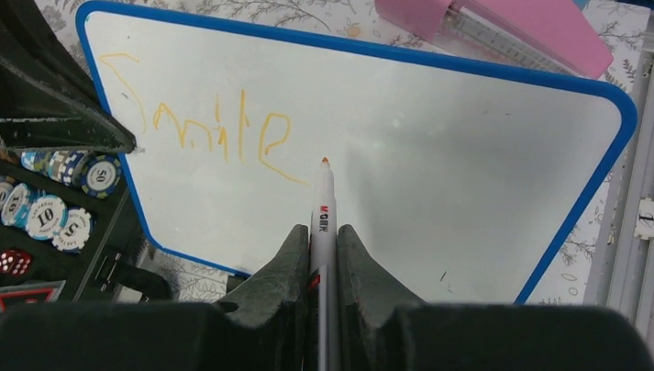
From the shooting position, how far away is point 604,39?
366 mm

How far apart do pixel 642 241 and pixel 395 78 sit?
12.65 inches

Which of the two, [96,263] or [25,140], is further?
[96,263]

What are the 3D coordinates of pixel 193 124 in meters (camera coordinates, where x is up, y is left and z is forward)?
(0.039, 0.084, 0.250)

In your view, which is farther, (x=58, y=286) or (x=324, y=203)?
(x=58, y=286)

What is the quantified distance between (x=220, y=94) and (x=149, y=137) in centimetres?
7.0

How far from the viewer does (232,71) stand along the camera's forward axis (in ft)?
0.73

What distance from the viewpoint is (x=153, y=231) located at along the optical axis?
12.87 inches

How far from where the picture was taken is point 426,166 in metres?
0.23

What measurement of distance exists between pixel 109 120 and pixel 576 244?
0.37m

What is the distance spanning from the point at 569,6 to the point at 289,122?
0.26 m

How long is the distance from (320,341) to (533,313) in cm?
6.8

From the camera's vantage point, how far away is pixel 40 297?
0.33 m

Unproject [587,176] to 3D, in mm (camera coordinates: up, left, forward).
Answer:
(5, -137, 208)

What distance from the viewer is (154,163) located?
281mm

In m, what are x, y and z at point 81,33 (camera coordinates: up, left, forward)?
(0.090, 0.145, 0.231)

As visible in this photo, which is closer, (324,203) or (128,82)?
(324,203)

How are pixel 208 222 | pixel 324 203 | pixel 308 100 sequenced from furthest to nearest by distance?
pixel 208 222, pixel 308 100, pixel 324 203

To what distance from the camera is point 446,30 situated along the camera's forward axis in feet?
1.18

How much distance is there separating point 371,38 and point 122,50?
0.822ft

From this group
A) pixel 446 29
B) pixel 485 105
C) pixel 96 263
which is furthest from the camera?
pixel 446 29

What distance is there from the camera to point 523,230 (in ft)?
0.77

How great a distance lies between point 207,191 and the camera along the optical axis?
28.3 cm
